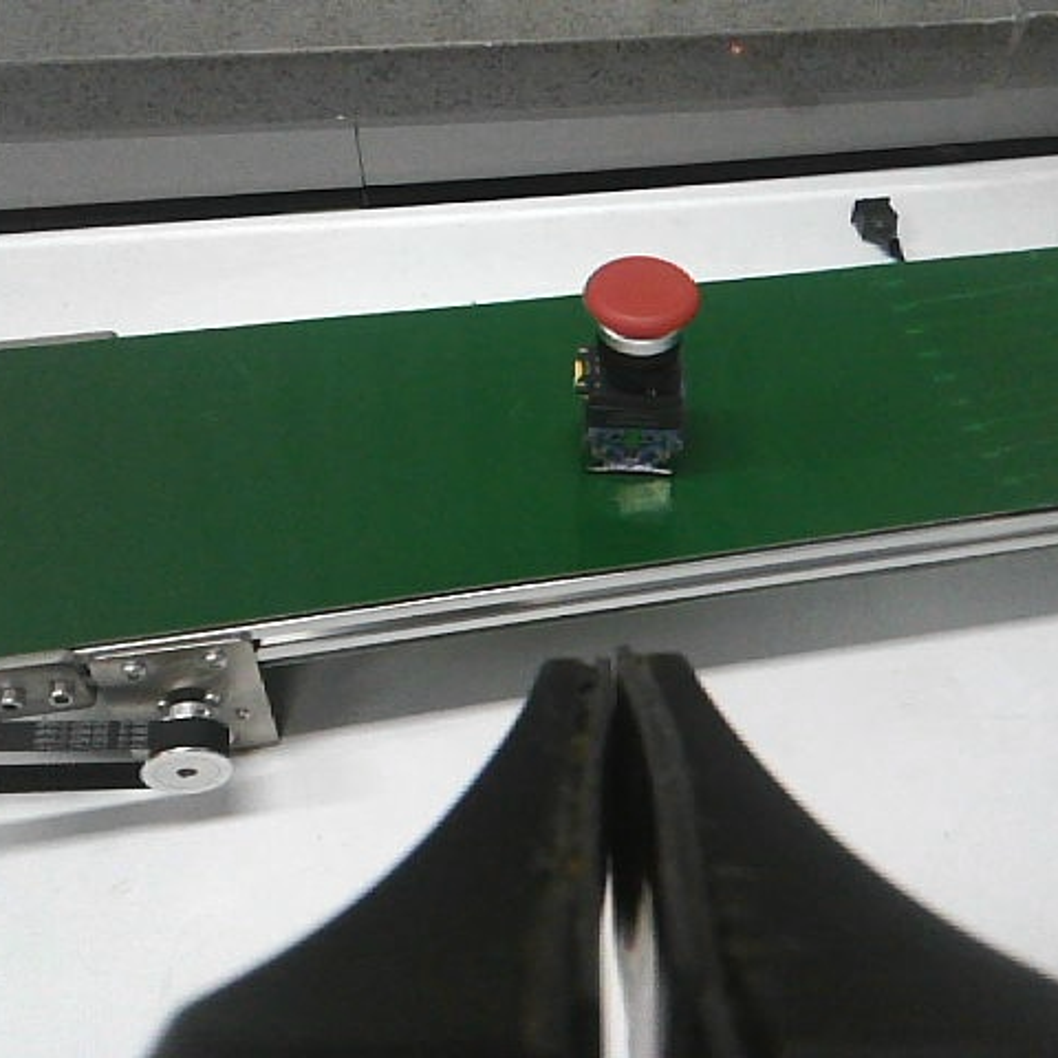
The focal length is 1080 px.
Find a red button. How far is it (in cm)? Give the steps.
Position in the image: (638, 298)
Edge pixels: (585, 297), (699, 297)
Size in the image = 699 - 585 = 114 px
True size: about 3.7 cm
Distance from the camera = focal length * true size / size in the image = 1080 * 3.7 / 114 = 35.1 cm
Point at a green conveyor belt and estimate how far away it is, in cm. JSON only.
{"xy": [173, 483], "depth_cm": 38.8}
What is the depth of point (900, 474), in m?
0.40
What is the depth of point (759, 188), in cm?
65.4
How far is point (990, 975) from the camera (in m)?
0.06
